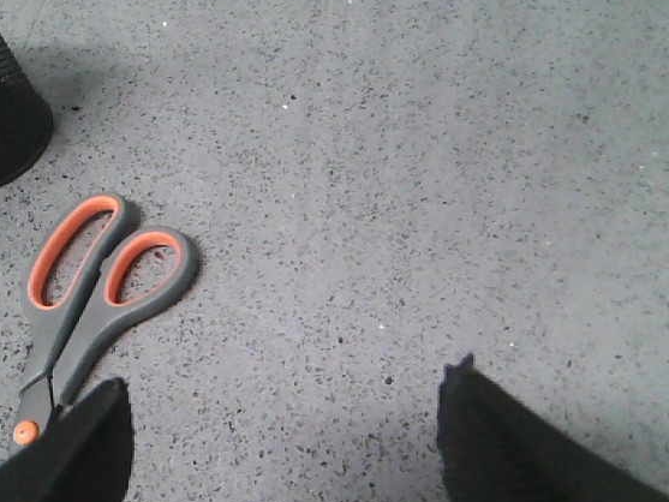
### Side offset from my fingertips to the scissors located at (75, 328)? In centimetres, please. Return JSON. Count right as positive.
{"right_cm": -9.5}

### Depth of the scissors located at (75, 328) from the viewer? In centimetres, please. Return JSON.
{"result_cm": 26.7}

